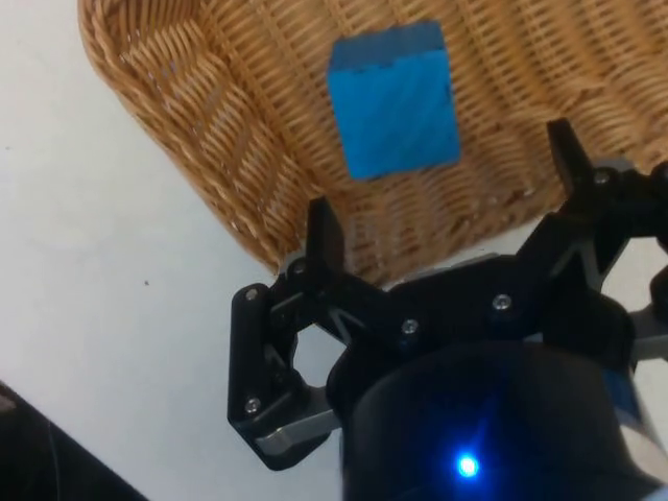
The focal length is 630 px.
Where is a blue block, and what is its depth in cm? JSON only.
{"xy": [395, 99], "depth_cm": 25.9}
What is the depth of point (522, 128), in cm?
30.9
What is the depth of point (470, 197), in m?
0.305
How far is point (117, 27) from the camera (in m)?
0.263
